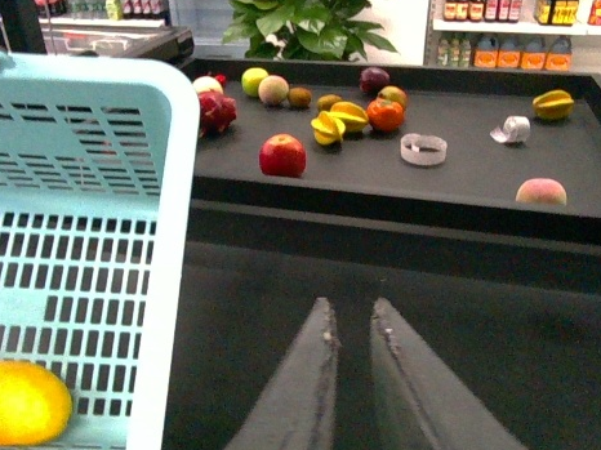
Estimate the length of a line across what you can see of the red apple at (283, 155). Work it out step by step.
Actual size ≈ 9.0 cm
Edges: (259, 155), (306, 155)
Size in the image = 306 − 259 = 47 px
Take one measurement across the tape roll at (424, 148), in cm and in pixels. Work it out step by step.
Actual size ≈ 9.5 cm
Edges: (400, 150), (446, 150)
Size in the image = 446 − 400 = 46 px
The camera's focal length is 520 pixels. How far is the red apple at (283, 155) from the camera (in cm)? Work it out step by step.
Depth = focal length × actual size ÷ size in the image = 520 × 9.0 ÷ 47 = 99.6 cm
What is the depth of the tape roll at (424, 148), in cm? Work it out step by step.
Depth = focal length × actual size ÷ size in the image = 520 × 9.5 ÷ 46 = 107.4 cm
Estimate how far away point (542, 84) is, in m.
1.386
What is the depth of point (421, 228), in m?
0.762
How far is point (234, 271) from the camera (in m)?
0.771
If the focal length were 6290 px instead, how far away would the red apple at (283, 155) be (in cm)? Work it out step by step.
Depth = focal length × actual size ÷ size in the image = 6290 × 9.0 ÷ 47 = 1204.5 cm
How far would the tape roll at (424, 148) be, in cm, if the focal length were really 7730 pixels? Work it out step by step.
Depth = focal length × actual size ÷ size in the image = 7730 × 9.5 ÷ 46 = 1596.4 cm
